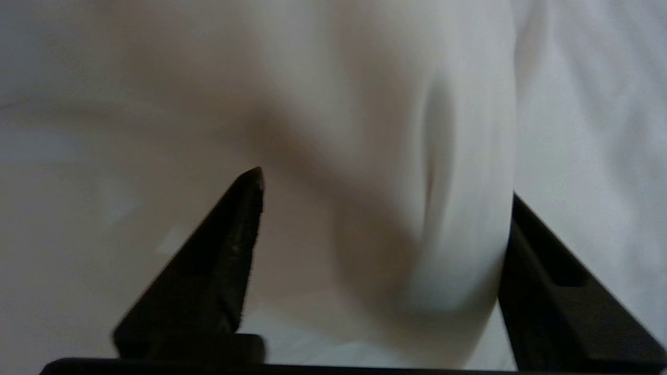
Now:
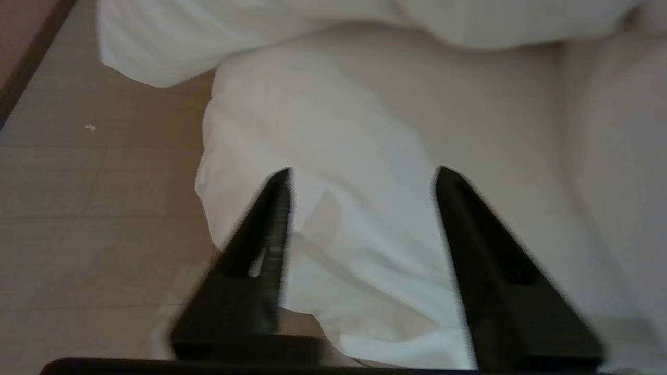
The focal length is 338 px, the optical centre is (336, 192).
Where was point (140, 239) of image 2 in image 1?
out of view
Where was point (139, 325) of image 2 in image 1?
out of view
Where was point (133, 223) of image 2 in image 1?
out of view
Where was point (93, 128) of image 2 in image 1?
out of view
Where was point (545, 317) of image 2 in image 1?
on the gripper
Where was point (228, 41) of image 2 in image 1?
out of view
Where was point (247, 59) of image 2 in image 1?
out of view
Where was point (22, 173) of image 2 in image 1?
out of view
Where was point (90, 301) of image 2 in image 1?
out of view
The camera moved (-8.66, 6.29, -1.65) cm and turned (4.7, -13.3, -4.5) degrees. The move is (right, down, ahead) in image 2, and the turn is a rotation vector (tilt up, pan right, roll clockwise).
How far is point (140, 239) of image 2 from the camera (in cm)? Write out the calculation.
Match in image 1: out of view, so can't triangulate
Estimated depth ≈ 71.0 cm
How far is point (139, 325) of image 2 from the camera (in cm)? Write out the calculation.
Match in image 1: out of view, so can't triangulate
Estimated depth ≈ 62.5 cm
